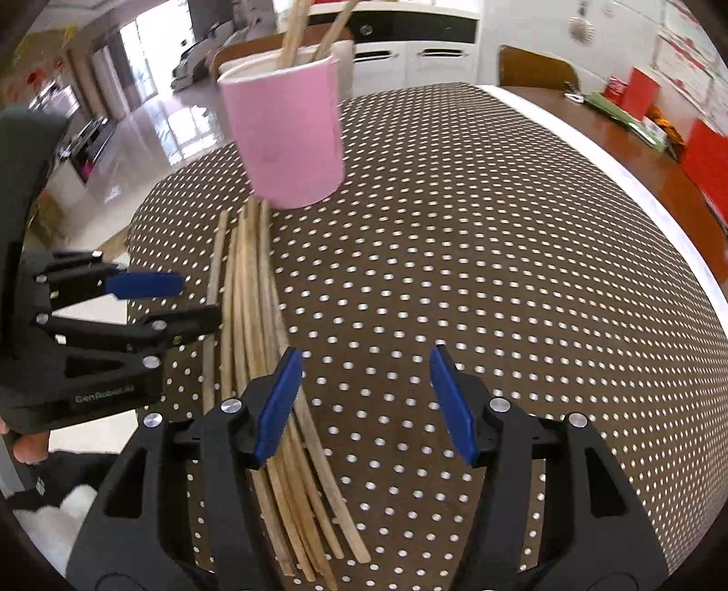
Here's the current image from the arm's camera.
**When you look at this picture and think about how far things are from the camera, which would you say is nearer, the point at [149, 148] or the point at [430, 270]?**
the point at [430, 270]

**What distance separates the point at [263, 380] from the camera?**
about 92mm

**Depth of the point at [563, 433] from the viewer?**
about 60mm

